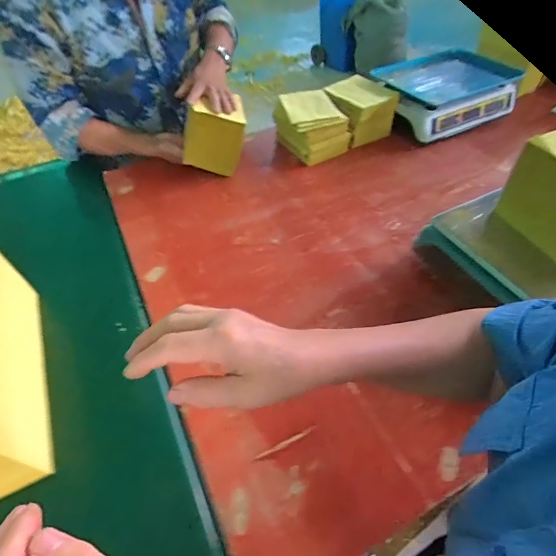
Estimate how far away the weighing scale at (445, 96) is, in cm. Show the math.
Edge pixels: (398, 107), (524, 73)
True span ≈ 37.5 cm
Span in pixels = √((524 − 398)² + (107 − 73)²) = 131 px
Focal length ≈ 370 px
Distance from the camera = focal length × true span / span in pixels = 370 × 37.5 / 131 = 105.9 cm
